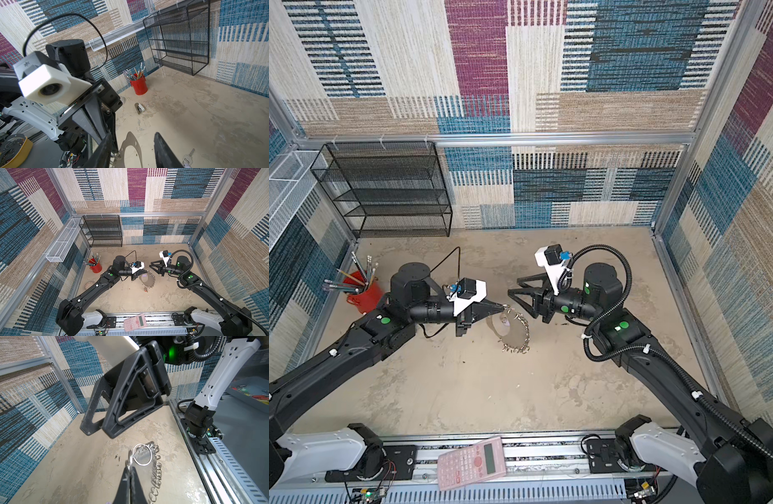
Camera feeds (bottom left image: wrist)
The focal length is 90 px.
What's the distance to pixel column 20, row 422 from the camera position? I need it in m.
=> 0.434 meters
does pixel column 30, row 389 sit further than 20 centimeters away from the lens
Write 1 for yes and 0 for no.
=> 1
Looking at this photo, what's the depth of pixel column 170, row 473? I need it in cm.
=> 34.0 centimeters
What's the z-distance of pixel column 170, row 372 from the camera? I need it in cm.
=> 57.6 centimeters
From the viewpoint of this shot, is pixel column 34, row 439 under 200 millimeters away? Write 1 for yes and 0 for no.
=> 0
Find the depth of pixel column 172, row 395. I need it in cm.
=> 66.5 centimeters
